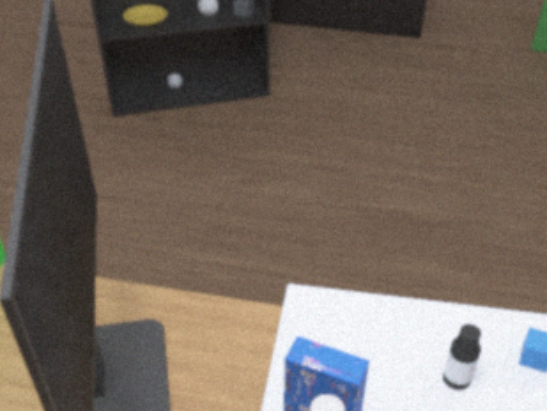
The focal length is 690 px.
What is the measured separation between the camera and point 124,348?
104.5 cm

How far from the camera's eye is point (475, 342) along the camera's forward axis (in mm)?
932

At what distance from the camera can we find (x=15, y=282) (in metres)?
0.528

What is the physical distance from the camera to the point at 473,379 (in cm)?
100.6

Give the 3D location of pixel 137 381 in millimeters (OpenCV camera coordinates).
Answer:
(-197, 255, 997)

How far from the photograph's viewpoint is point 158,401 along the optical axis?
0.971m

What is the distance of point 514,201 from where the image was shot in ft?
7.640

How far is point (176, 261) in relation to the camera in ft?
6.915

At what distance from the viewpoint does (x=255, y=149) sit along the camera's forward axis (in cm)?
255.6

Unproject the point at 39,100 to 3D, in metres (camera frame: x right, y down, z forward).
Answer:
(-0.239, -0.107, 0.730)

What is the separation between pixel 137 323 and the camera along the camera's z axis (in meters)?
1.082
